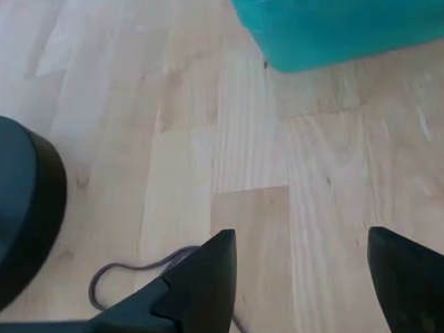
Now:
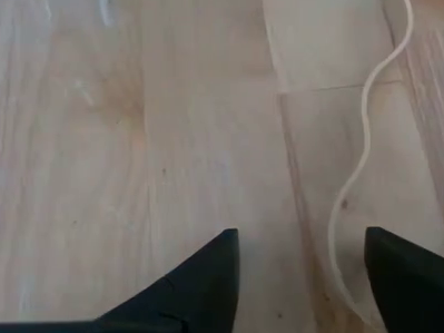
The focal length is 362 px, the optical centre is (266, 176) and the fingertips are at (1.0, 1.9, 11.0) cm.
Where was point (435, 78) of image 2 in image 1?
out of view
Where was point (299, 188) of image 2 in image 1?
out of view
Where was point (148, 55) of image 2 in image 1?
out of view
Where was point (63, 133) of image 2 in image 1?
[415, 214]
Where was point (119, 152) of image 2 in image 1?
out of view
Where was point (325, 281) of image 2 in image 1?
out of view
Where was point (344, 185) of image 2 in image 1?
out of view
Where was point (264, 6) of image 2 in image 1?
out of view
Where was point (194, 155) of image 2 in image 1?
out of view
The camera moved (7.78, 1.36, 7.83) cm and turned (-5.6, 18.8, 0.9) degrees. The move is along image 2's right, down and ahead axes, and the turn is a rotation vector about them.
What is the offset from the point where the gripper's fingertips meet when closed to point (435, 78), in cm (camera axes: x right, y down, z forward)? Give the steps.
In image 1: out of view, so can't triangulate
Estimated depth ≈ 13.0 cm
Right of the camera = (x − centre x) × depth ÷ focal length = (435 − 266) × 13.0 ÷ 362 = 6.1 cm
Down from the camera = (y − centre y) × depth ÷ focal length = (78 − 176) × 13.0 ÷ 362 = -3.5 cm
Offset = (right, down, depth) − fingertips = (6.1, -3.5, 13.0) − (1.0, 1.9, 11.0) = (5.1, -5.4, 2.0) cm
Would the fingertips close on that exact spot? no
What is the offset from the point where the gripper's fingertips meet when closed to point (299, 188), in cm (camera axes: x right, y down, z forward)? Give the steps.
In image 1: out of view, so can't triangulate
Estimated depth ≈ 11.5 cm
Right of the camera = (x − centre x) × depth ÷ focal length = (299 − 266) × 11.5 ÷ 362 = 1.0 cm
Down from the camera = (y − centre y) × depth ÷ focal length = (188 − 176) × 11.5 ÷ 362 = 0.4 cm
Offset = (right, down, depth) − fingertips = (1.0, 0.4, 11.5) − (1.0, 1.9, 11.0) = (0.0, -1.5, 0.5) cm
Would the fingertips close on that exact spot? maybe
